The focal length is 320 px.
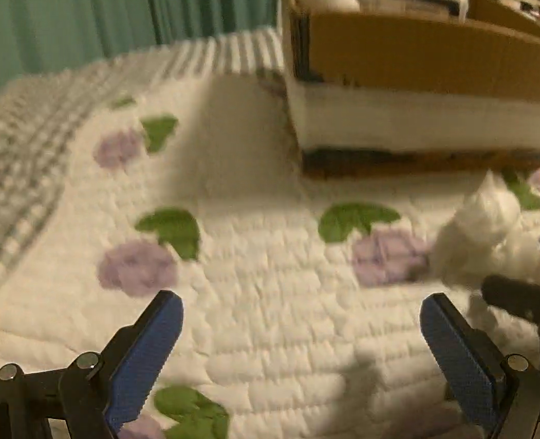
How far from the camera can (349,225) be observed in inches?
5.49

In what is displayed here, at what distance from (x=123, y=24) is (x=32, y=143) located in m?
1.507

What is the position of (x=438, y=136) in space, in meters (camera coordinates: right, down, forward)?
(0.094, -0.047, 0.157)

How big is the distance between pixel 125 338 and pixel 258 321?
4.8 centimetres

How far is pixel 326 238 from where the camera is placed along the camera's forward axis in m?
0.134

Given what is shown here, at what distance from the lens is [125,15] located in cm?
125.5

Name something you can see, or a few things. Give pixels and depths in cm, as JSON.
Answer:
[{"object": "box", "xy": [425, 69], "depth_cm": 12.7}, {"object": "toy", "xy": [489, 239], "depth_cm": 11.3}, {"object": "flowered quilt", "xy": [250, 275], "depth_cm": 12.4}]

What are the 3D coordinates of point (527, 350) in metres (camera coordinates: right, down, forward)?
(0.106, 0.057, 0.092)

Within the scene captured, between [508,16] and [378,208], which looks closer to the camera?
[378,208]

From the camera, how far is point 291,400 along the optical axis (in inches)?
3.47

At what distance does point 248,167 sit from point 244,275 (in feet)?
0.221

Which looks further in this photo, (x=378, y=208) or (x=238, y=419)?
(x=378, y=208)

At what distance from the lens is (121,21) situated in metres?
1.234

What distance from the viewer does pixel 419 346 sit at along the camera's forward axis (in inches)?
3.78

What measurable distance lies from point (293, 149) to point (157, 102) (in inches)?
4.33

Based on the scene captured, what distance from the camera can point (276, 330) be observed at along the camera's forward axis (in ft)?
0.349

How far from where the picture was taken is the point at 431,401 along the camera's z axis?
81mm

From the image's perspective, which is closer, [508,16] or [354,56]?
[354,56]
